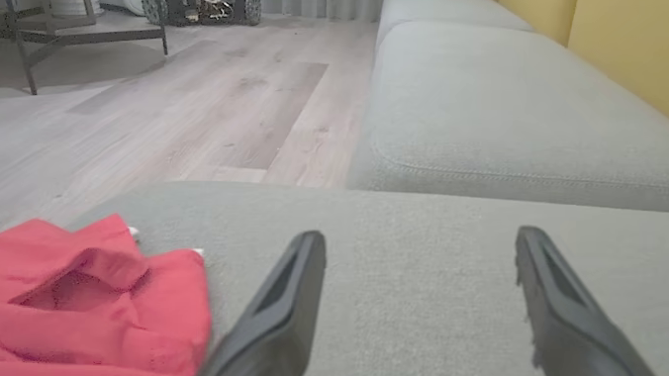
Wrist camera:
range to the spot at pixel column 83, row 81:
80 inches
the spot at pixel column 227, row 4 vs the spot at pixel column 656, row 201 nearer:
the spot at pixel column 656, row 201
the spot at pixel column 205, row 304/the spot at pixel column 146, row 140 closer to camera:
the spot at pixel column 205, row 304
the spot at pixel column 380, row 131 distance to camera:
28 inches
